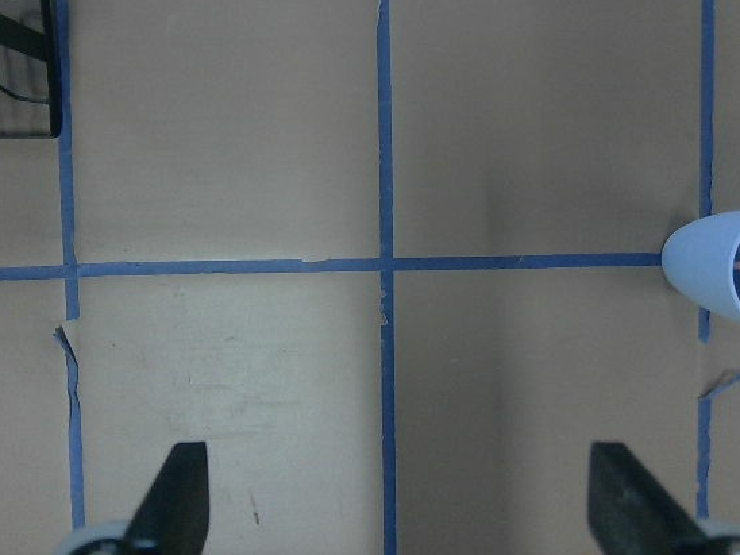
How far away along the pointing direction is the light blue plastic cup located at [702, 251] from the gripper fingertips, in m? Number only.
0.249

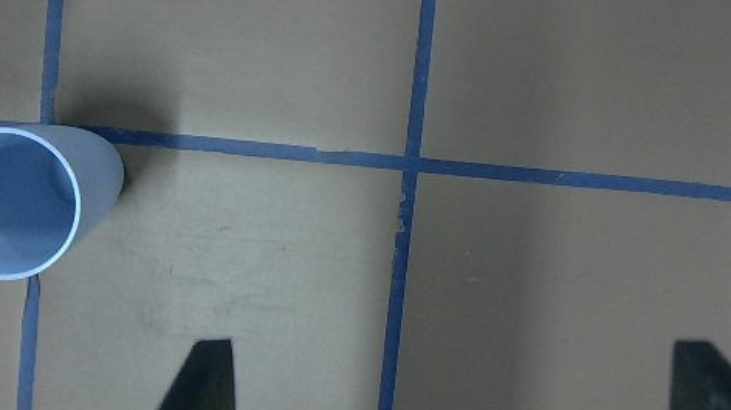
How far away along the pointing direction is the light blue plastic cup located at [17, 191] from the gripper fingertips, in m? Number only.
0.281

